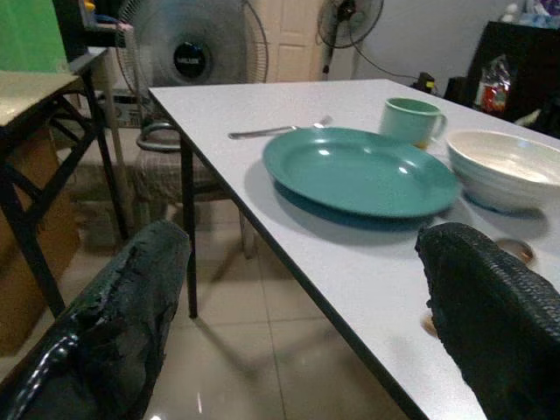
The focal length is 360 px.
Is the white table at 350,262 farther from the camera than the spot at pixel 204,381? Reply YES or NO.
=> NO
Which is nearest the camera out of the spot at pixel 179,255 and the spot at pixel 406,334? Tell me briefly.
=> The spot at pixel 179,255 is closer.
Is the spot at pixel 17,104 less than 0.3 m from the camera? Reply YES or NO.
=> NO
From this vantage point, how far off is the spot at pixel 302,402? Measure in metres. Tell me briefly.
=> Depth: 0.873 m.
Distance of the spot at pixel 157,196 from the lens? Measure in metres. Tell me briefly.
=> It's roughly 1.097 m from the lens.
